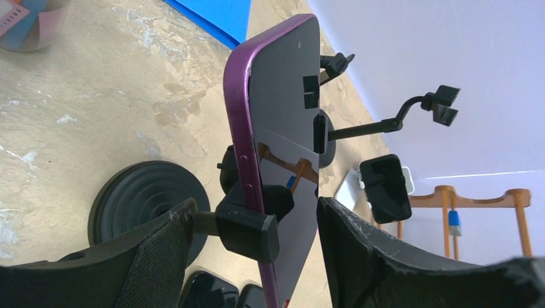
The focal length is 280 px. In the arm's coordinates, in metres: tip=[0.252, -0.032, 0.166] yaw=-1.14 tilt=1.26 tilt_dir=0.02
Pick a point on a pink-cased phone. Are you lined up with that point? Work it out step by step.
Pink-cased phone: at (237, 74)
Going straight down, the gripper lands at: (262, 203)
Gap right in the picture ≈ -0.067 m
Gap up in the picture ≈ 0.029 m
Picture right, in the arm's axes = (cos(yaw), sin(yaw)) = (cos(-1.14), sin(-1.14)) = (0.418, -0.909)
Picture up, in the arm's axes = (-sin(yaw), cos(yaw)) = (0.909, 0.418)
Move = gap right · picture right + gap up · picture up = -0.067 · (0.418, -0.909) + 0.029 · (0.909, 0.418) = (-0.002, 0.073) m
Target = tip + move = (0.252, -0.032) + (-0.002, 0.073) = (0.250, 0.041) m
Distance to move = √((-0.002)² + 0.073²) = 0.073 m
Lined up (within 0.02 m)? 0.073 ≥ 0.02, so no
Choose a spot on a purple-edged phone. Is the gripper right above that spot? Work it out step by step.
Purple-edged phone: at (271, 79)
Going straight down, the gripper lands at: (262, 203)
Gap right in the picture ≈ -0.052 m, ignoring height (the point only appears right of the landing spot because of the viewpoint)
Gap up in the picture ≈ 0.034 m
Picture right, in the arm's axes = (cos(yaw), sin(yaw)) = (cos(-1.14), sin(-1.14)) = (0.418, -0.909)
Picture up, in the arm's axes = (-sin(yaw), cos(yaw)) = (0.909, 0.418)
Move = gap right · picture right + gap up · picture up = -0.052 · (0.418, -0.909) + 0.034 · (0.909, 0.418) = (0.009, 0.061) m
Target = tip + move = (0.252, -0.032) + (0.009, 0.061) = (0.261, 0.029) m
Distance to move = √(0.009² + 0.061²) = 0.062 m
Lined up (within 0.02 m)? 0.062 ≥ 0.02, so no
